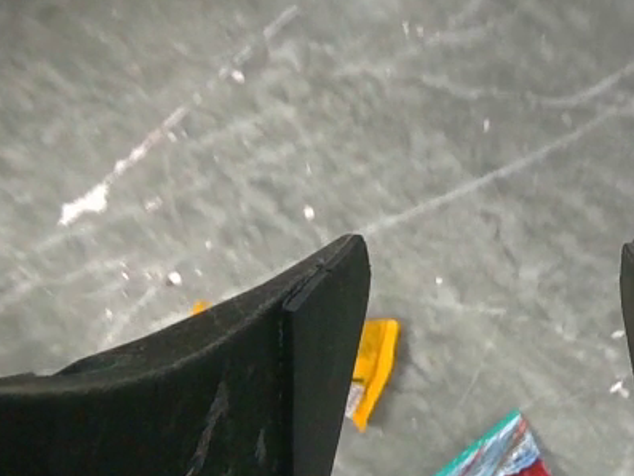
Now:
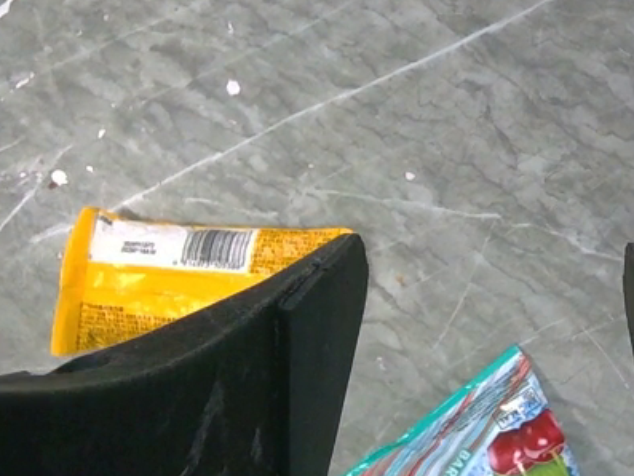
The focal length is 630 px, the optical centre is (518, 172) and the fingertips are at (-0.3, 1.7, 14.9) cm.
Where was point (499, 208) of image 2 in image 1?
[504, 305]
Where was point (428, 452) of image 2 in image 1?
out of view
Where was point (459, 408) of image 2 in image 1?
[473, 457]
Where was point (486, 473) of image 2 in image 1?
out of view
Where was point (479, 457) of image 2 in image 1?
out of view
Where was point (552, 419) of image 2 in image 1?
[543, 467]
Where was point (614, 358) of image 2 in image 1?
[590, 420]
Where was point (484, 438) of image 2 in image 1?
out of view
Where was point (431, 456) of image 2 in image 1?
out of view
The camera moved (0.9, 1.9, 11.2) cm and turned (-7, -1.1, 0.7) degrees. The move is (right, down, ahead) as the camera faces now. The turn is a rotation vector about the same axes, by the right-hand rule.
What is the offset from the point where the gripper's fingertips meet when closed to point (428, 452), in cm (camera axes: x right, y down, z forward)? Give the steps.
Match in image 1: out of view, so can't triangulate
Depth by eye ~ 27.0 cm
Right of the camera = (x - centre x) * depth / focal length = (428 - 518) * 27.0 / 630 = -3.9 cm
Down from the camera = (y - centre y) * depth / focal length = (452 - 172) * 27.0 / 630 = 12.0 cm
Offset = (right, down, depth) - fingertips = (-3.9, 12.0, 27.0) - (-0.3, 1.7, 14.9) = (-3.6, 10.3, 12.1) cm
Between the fingers? no
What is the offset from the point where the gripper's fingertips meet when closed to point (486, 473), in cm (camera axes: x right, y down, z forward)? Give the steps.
Match in image 1: out of view, so can't triangulate
Depth by eye ~ 25.7 cm
Right of the camera = (x - centre x) * depth / focal length = (486 - 518) * 25.7 / 630 = -1.3 cm
Down from the camera = (y - centre y) * depth / focal length = (473 - 172) * 25.7 / 630 = 12.3 cm
Offset = (right, down, depth) - fingertips = (-1.3, 12.3, 25.7) - (-0.3, 1.7, 14.9) = (-1.0, 10.6, 10.8) cm
Between the fingers? no
